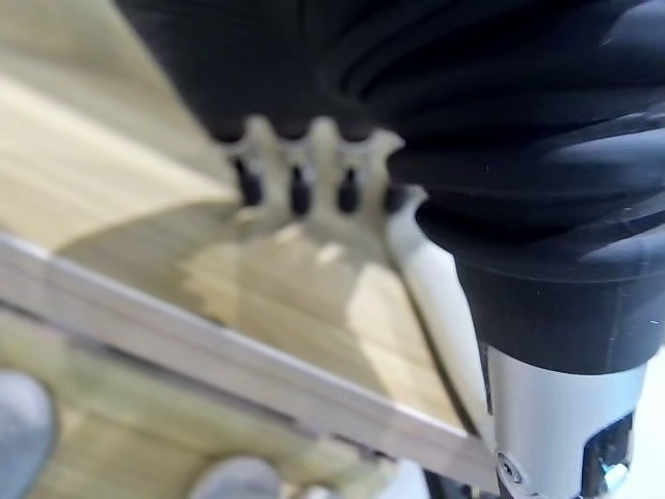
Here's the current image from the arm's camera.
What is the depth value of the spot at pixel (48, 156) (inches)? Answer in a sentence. The distance between the lens and the spot at pixel (48, 156) is 6.4in.
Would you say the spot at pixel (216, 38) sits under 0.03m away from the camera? No.
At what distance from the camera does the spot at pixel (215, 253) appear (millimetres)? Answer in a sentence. The distance between the lens and the spot at pixel (215, 253) is 168mm.
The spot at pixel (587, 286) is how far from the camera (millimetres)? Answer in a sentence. The spot at pixel (587, 286) appears at a camera distance of 65mm.
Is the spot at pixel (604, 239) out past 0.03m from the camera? Yes.
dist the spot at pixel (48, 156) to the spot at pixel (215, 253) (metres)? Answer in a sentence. From the spot at pixel (48, 156) to the spot at pixel (215, 253) it is 0.094m.
